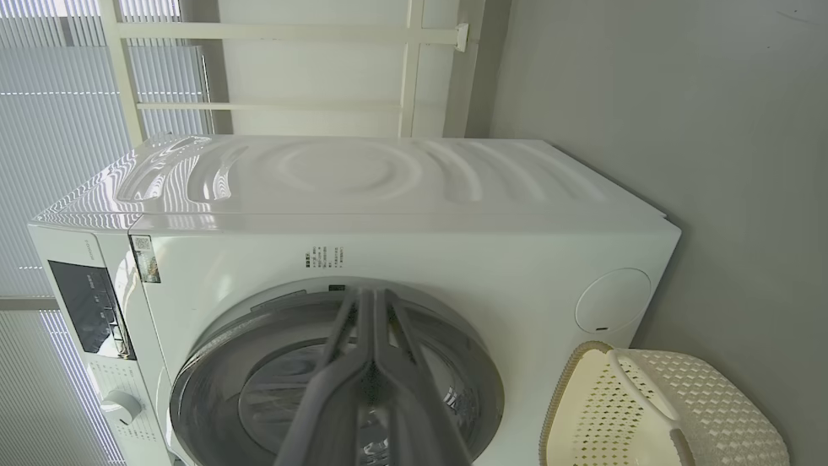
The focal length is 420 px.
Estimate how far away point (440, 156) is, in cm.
69.6
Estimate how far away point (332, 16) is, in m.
1.19
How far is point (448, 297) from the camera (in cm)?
53.1
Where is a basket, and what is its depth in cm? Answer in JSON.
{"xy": [640, 451], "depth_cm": 59.9}
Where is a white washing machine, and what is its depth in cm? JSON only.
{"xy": [208, 248], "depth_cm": 47.9}
